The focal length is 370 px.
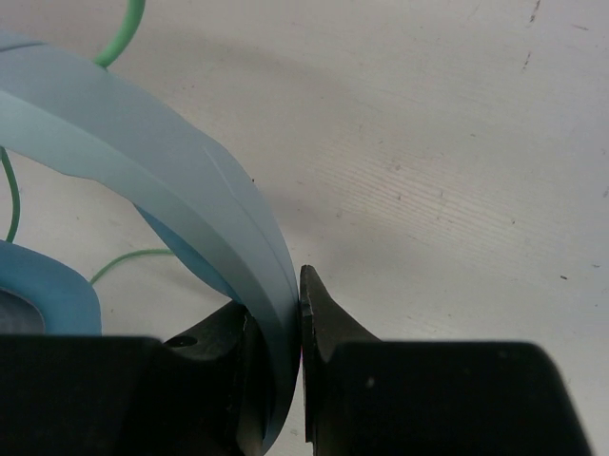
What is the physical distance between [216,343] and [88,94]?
54 millimetres

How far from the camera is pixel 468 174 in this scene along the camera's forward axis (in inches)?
10.61

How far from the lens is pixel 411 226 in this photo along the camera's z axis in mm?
279

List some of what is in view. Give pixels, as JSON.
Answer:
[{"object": "thin green cable", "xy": [122, 36]}]

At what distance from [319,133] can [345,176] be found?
4.0cm

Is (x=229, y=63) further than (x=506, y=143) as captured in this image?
Yes

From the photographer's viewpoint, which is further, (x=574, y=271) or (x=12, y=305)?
(x=574, y=271)

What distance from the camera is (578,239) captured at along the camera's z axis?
25.7 centimetres

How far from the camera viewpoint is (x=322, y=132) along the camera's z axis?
290mm

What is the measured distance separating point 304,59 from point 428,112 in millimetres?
105

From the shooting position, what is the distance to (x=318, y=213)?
0.959 ft

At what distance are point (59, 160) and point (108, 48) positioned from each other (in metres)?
0.322

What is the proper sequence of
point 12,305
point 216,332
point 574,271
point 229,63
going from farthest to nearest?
point 229,63 > point 574,271 > point 12,305 > point 216,332

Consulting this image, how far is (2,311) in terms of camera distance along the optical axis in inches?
6.23

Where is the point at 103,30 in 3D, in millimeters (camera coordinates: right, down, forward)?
(-178, -179, 324)

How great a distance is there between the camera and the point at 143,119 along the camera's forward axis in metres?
0.075

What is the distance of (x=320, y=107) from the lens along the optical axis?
0.948 ft

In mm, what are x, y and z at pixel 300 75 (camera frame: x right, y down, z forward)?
(-4, -124, 291)
